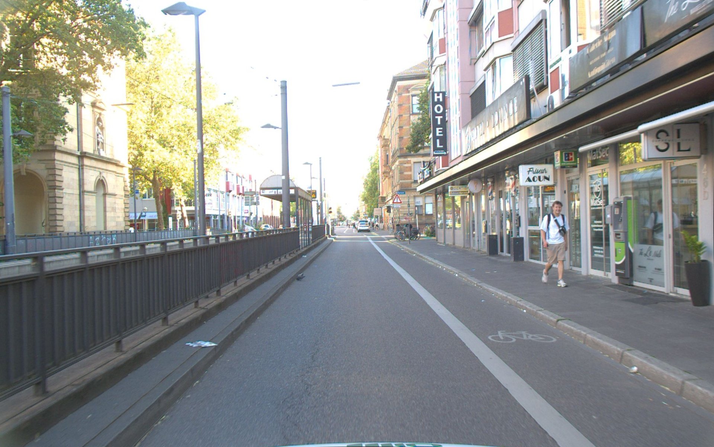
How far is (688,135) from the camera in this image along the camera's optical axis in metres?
9.22

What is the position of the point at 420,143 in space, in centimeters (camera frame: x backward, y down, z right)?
(-5470, -664, 527)

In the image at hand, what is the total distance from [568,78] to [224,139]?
5137 centimetres

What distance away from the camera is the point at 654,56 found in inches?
338

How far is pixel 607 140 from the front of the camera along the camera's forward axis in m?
11.2

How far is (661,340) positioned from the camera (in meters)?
7.06

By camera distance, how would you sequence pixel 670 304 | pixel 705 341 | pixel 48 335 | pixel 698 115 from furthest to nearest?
pixel 670 304 > pixel 698 115 > pixel 705 341 > pixel 48 335

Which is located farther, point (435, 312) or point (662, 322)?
point (435, 312)

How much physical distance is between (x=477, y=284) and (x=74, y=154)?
34.5 m

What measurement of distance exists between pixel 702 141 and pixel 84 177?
40900mm

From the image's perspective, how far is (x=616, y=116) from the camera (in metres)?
11.4

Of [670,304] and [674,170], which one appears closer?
[670,304]

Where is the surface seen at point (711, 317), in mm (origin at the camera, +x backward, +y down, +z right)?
(-8313, 1290, 4829)

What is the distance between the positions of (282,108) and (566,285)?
13.6 meters

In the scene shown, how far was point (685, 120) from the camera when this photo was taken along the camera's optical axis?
8.39 meters

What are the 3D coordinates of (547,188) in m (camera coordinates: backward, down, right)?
(-19.11, -0.94, 5.87)

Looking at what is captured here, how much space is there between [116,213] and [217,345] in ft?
145

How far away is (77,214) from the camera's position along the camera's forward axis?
4132 centimetres

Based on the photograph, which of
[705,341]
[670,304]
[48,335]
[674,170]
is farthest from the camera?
[674,170]

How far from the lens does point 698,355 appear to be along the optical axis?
6298mm

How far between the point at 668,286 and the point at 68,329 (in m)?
9.70

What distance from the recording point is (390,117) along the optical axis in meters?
78.8

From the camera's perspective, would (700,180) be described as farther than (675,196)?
No
